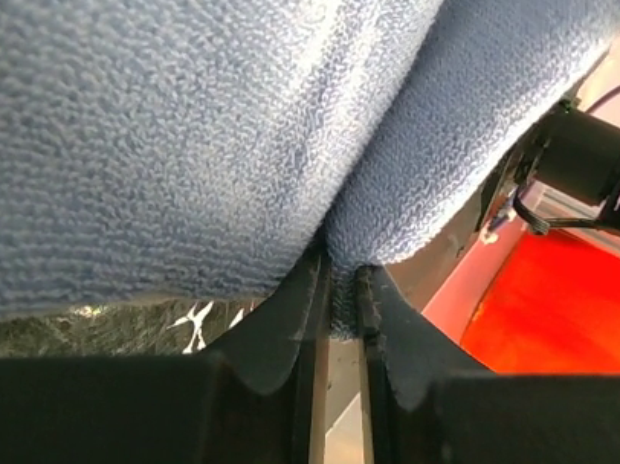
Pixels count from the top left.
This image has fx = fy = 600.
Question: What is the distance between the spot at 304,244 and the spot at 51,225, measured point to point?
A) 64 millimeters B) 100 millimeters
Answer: A

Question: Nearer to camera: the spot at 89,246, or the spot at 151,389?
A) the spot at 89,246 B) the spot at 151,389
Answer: B

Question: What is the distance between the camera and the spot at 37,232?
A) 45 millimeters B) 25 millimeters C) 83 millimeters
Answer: C

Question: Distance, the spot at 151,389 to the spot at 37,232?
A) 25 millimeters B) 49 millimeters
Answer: B

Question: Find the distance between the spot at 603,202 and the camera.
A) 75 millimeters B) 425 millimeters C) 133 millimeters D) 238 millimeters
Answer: B

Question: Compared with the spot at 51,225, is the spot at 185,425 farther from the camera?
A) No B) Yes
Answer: A

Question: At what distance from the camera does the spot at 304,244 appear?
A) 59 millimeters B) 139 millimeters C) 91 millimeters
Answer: B

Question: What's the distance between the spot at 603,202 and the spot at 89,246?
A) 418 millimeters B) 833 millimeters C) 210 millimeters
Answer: A

